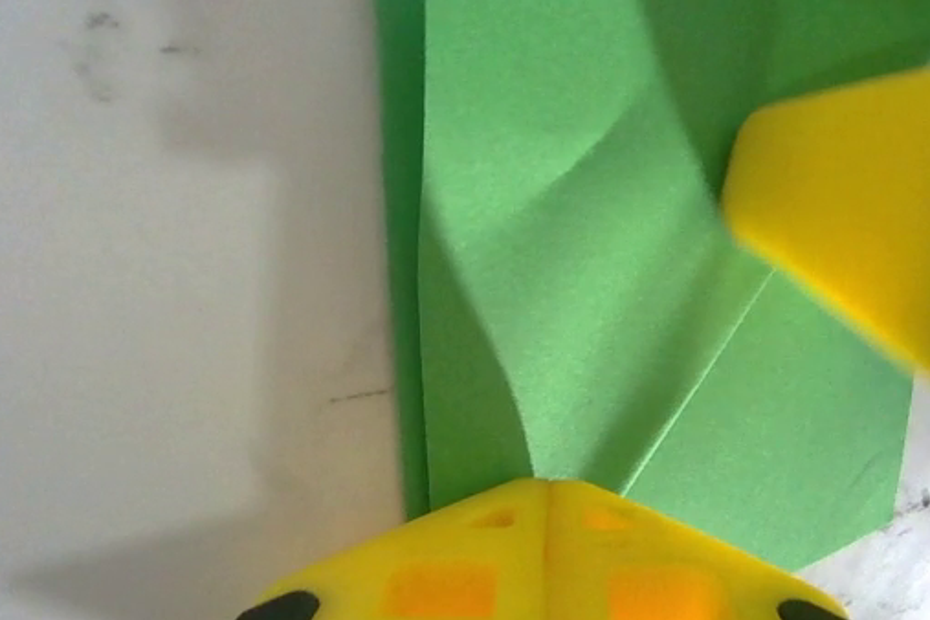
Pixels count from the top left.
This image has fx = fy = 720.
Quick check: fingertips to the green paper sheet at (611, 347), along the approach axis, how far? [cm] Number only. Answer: 0.8
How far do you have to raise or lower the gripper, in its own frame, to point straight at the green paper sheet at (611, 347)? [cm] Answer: up: 2.3
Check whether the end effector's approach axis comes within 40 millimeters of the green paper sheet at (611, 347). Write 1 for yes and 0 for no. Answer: 1
